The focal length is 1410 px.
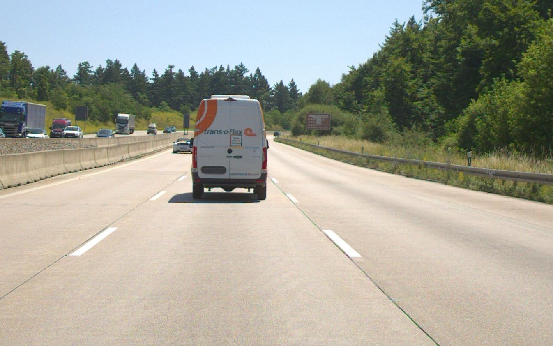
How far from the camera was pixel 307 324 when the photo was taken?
11811 millimetres

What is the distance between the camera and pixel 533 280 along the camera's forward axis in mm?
15779

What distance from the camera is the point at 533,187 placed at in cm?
4218

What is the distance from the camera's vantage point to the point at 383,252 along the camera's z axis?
64.6ft

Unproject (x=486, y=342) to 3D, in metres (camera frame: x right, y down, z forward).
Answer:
(1.62, 1.29, 10.86)

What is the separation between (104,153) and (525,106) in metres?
21.0

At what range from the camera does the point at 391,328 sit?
11.5 metres

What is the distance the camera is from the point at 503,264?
17816 mm

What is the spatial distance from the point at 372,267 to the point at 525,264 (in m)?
2.07

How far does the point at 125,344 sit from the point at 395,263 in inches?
305

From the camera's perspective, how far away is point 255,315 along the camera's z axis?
12.3 metres

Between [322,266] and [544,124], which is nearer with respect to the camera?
[322,266]

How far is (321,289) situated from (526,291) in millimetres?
2147

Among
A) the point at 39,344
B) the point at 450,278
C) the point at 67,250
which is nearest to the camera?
the point at 39,344

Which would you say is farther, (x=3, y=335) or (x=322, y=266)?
(x=322, y=266)

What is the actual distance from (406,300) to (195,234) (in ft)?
31.2

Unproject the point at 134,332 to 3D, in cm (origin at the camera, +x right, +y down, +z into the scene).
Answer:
(-113, 126, 1118)

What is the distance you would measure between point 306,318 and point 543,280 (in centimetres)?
453

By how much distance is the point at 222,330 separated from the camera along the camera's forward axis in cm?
1135

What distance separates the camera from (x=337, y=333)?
11.2m

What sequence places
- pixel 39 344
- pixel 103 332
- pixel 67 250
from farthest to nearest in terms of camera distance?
pixel 67 250, pixel 103 332, pixel 39 344

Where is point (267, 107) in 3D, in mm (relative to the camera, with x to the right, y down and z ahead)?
(-230, -1598, 34588)

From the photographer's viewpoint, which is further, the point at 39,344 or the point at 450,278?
the point at 450,278
